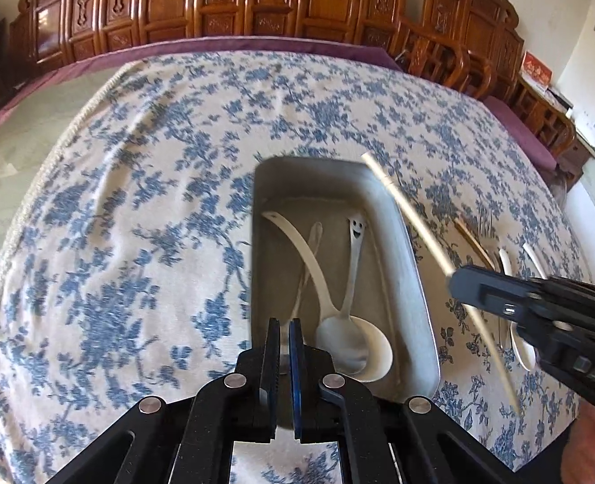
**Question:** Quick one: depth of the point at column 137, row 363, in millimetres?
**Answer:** ~172 millimetres

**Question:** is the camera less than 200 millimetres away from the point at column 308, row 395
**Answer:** yes

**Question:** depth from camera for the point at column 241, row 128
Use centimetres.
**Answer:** ~33.7 centimetres

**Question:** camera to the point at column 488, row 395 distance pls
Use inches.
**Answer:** ~7.5 inches

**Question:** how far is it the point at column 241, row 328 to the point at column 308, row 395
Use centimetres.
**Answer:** ~13.7 centimetres

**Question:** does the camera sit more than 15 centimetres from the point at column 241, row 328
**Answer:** yes

